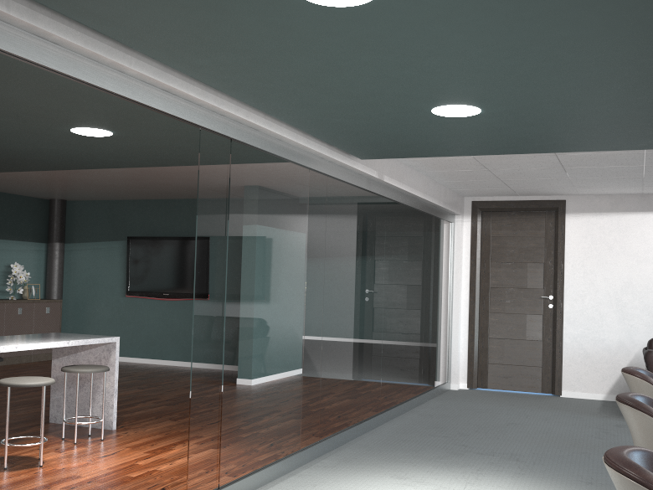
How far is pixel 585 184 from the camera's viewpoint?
7208mm

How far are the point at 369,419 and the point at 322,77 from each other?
11.0 feet

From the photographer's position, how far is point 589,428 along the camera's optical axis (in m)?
6.15

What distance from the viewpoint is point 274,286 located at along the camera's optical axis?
431cm

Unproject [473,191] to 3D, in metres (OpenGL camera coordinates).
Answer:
(1.59, 0.58, -7.99)

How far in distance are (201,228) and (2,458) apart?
7.37 feet

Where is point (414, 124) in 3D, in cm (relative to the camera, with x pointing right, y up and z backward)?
(48, 66, -407)

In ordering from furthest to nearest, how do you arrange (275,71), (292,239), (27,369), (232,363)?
(27,369)
(292,239)
(232,363)
(275,71)

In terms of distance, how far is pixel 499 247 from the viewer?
8.37m

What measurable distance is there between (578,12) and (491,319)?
6281mm

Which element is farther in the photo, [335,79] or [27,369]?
[27,369]

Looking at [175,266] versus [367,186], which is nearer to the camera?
[367,186]

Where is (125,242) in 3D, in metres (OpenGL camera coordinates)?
(-2.76, 0.03, -10.31)

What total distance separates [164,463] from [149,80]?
8.33ft

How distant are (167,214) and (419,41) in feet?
25.6

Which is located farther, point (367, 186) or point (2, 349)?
point (367, 186)

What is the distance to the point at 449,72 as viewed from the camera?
3.07 metres

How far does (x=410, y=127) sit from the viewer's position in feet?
13.6

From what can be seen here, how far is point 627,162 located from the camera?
5.93 metres

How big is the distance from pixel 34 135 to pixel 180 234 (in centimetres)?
522

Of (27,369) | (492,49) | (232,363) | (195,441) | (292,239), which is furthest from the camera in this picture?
(27,369)

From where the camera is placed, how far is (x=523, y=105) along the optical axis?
11.7ft

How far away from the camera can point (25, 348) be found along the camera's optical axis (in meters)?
4.81
